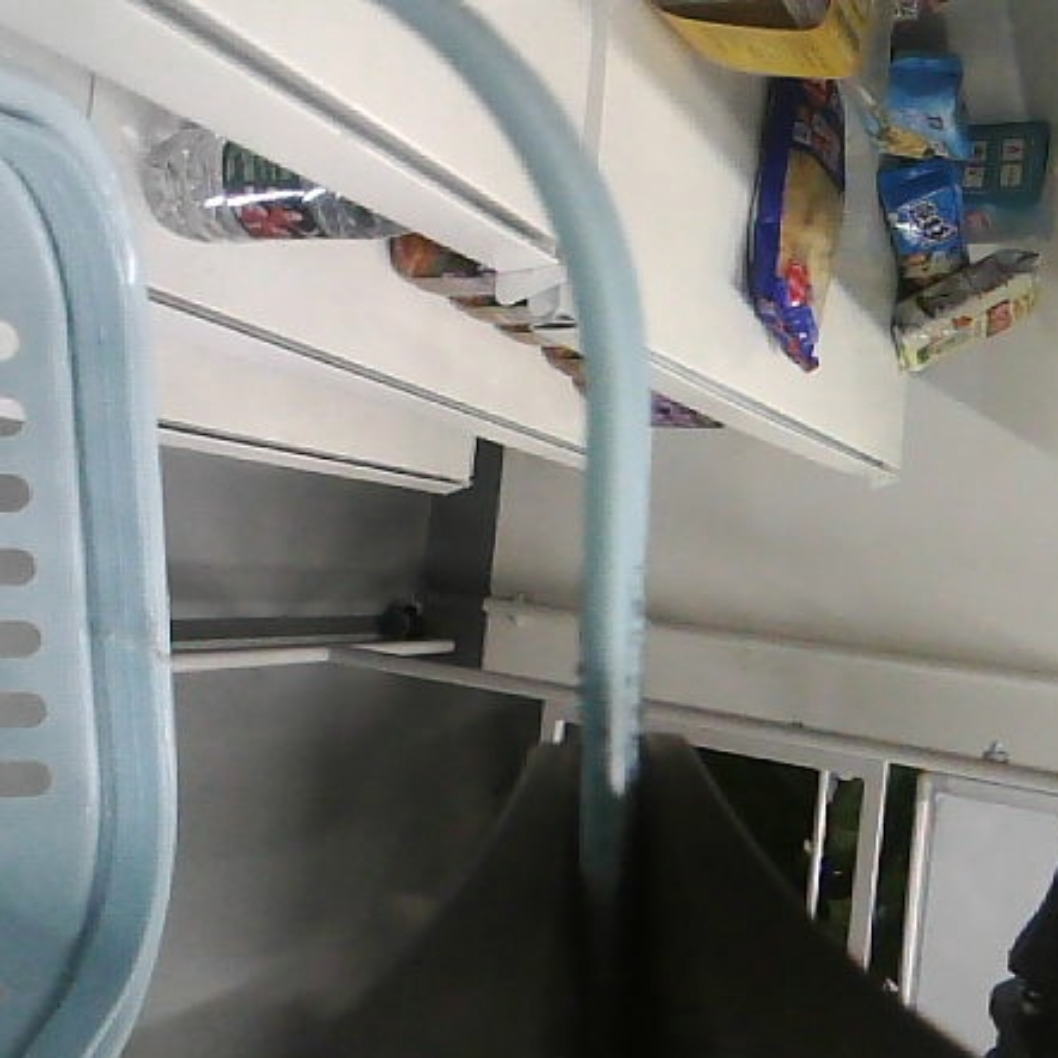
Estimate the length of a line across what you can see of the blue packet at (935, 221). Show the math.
Real span ~ 7.3 cm
Edges: (889, 226), (963, 219)
Span in pixels = sqrt((963 - 889)**2 + (226 - 219)**2) = 74 px
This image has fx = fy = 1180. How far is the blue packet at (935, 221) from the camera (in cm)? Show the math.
Distance from the camera = focal length * real span / span in pixels = 1180 * 7.3 / 74 = 116.4 cm
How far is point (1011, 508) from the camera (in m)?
1.453
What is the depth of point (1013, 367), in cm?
145.4
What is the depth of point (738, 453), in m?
1.592
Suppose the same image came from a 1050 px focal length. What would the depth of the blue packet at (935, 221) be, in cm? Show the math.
Distance from the camera = focal length * real span / span in pixels = 1050 * 7.3 / 74 = 103.6 cm
